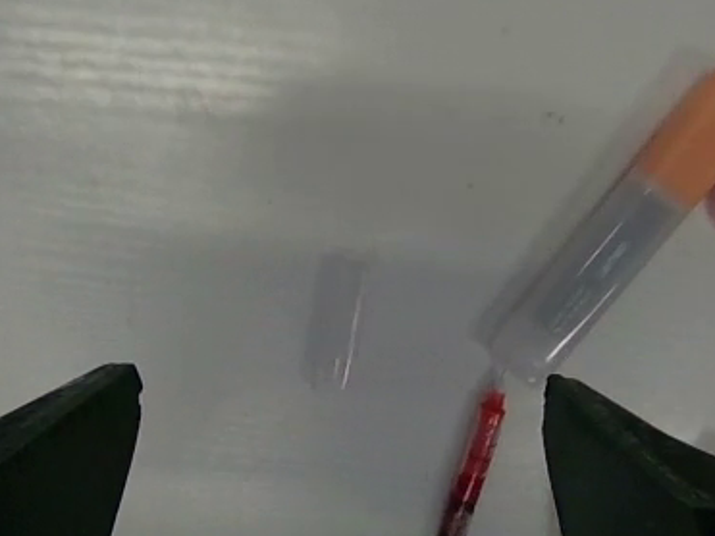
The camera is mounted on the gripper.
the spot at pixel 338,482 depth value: 27 cm.
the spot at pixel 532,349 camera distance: 26 cm.
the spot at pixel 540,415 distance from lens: 27 cm.
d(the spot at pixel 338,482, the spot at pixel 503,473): 6 cm.
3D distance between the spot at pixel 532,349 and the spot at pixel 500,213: 5 cm.
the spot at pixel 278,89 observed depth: 24 cm.
